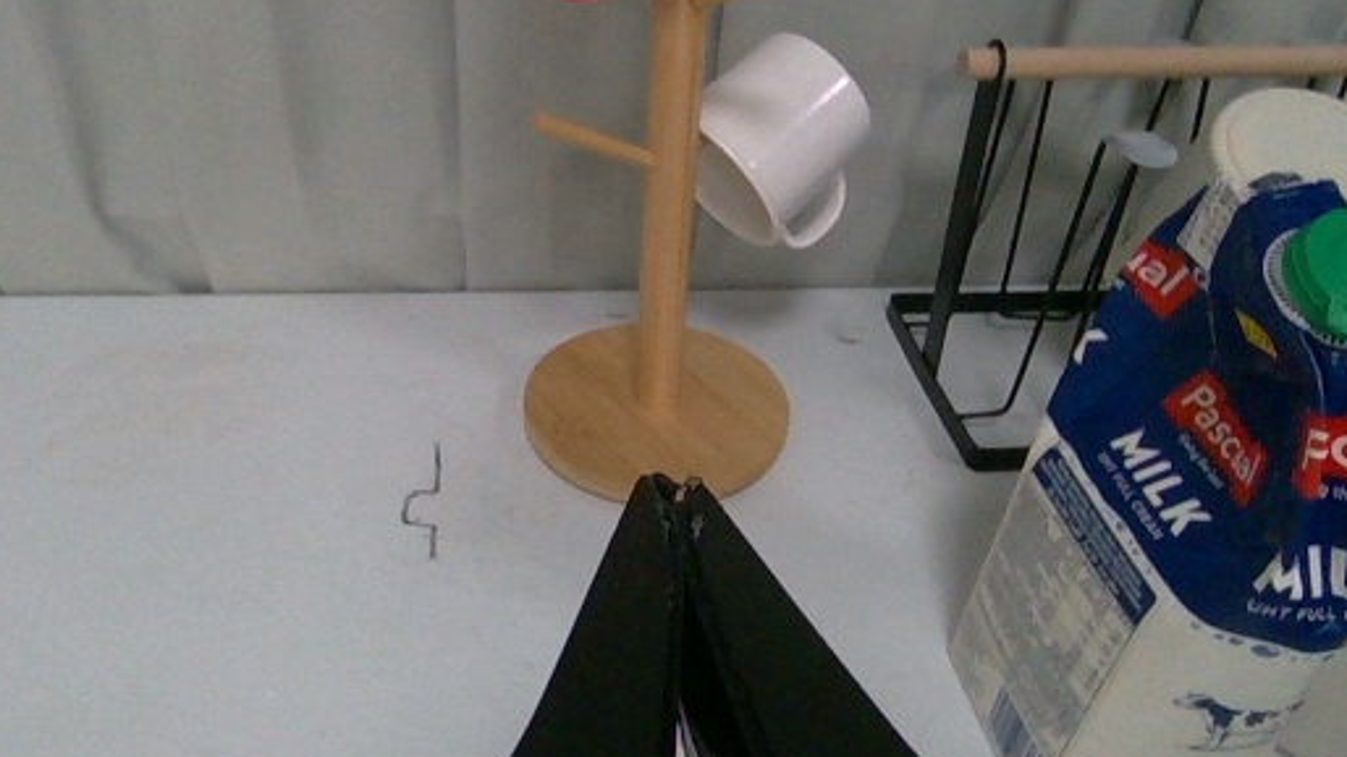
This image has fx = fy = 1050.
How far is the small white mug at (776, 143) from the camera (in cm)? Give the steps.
Real size ≈ 9.0 cm
Endpoints: (744, 240), (810, 41)
Size in the image = sqrt((810 - 744)^2 + (240 - 41)^2) = 210 px
Distance from the camera = focal length * real size / size in the image = 1050 * 9.0 / 210 = 45.0 cm
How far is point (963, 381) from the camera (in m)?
0.524
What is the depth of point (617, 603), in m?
0.079
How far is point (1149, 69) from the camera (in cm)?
44.2
